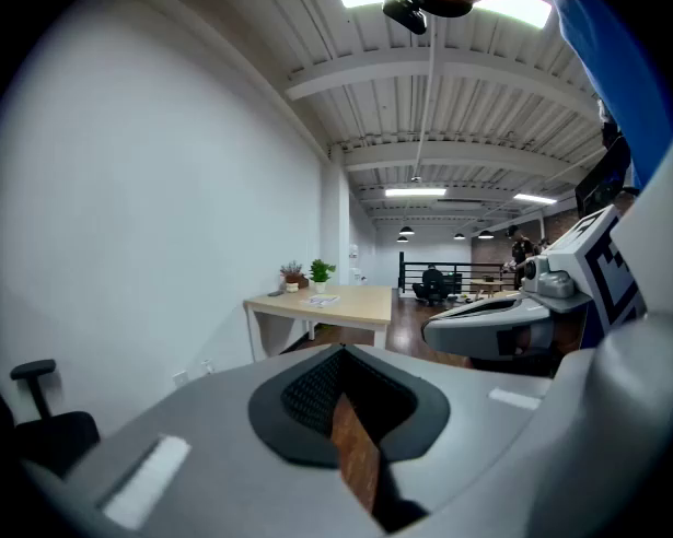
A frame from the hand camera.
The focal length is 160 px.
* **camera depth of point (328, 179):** 235.6 cm.
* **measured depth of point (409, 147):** 208.3 cm.
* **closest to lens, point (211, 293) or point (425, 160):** Point (211, 293).
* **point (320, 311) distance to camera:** 93.6 cm.
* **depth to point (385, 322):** 79.6 cm.
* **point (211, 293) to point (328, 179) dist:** 222.3 cm.
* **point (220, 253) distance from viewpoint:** 95.0 cm.
